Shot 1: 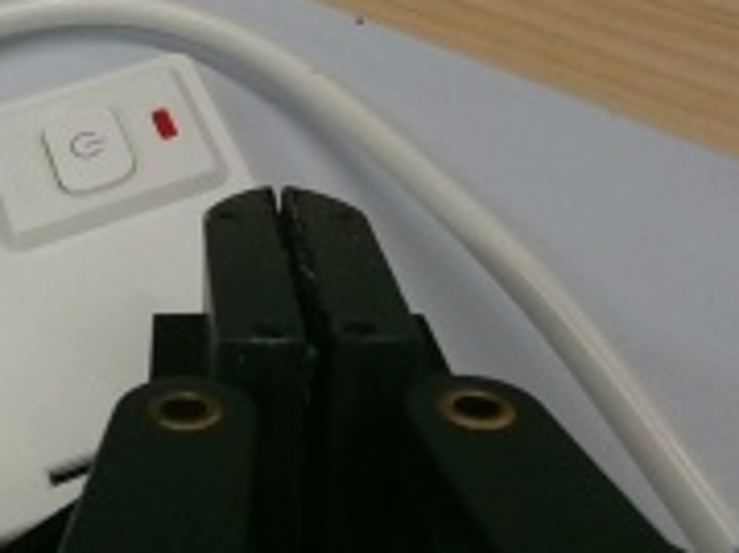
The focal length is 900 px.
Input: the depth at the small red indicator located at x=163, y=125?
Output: About 5.9 in
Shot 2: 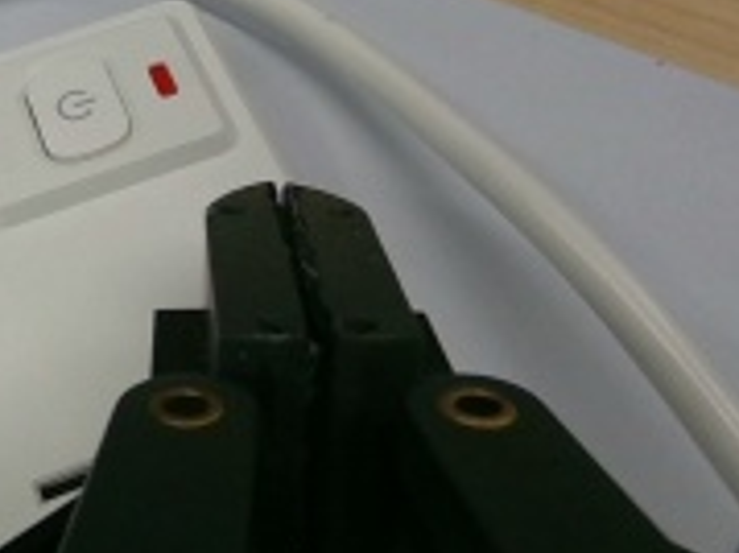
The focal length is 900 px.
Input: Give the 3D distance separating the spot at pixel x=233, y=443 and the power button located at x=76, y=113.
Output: About 3.0 in
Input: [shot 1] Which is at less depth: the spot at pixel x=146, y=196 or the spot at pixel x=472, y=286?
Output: The spot at pixel x=146, y=196
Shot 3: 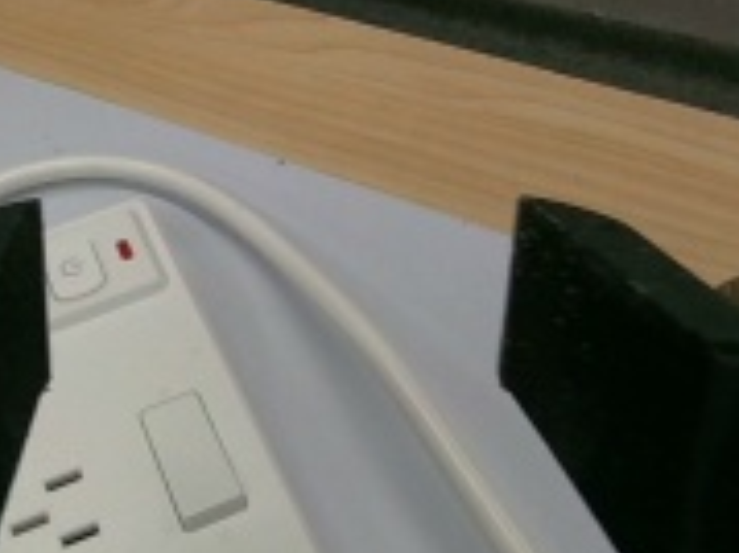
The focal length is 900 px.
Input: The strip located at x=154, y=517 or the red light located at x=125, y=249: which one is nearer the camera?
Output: The strip
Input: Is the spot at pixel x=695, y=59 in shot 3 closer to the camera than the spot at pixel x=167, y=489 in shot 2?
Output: Nope
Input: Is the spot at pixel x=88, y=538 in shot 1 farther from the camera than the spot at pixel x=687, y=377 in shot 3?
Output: Nope
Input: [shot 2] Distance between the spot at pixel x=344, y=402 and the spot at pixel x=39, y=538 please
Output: About 1.1 in
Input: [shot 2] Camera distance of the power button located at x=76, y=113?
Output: About 5.0 in
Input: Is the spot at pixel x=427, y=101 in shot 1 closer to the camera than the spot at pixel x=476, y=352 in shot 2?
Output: Nope
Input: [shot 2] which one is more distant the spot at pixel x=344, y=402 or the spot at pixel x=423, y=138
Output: The spot at pixel x=423, y=138
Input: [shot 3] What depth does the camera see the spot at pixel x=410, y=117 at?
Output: About 12.6 in
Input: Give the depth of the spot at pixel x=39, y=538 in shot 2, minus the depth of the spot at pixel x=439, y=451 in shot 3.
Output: -4.9 in
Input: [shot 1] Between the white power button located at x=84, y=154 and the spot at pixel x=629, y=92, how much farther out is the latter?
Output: About 3.5 in
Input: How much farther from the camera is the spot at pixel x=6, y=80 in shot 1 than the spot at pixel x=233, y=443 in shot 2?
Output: 4.6 in
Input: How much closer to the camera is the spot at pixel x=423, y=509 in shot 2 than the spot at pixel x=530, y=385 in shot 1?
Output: 3.6 in
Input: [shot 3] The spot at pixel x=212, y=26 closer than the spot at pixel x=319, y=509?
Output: Nope
